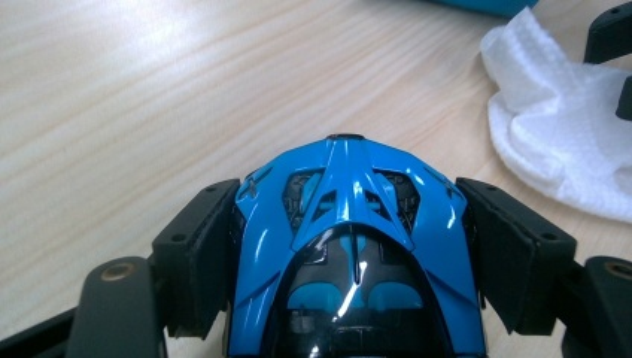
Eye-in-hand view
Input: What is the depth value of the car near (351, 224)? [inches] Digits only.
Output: 2.8
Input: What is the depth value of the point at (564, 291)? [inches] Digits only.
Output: 2.5
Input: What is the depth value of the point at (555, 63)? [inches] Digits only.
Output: 5.6
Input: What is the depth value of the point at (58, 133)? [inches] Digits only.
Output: 5.2
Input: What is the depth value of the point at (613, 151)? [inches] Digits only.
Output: 5.9
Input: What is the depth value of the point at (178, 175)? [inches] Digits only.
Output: 5.2
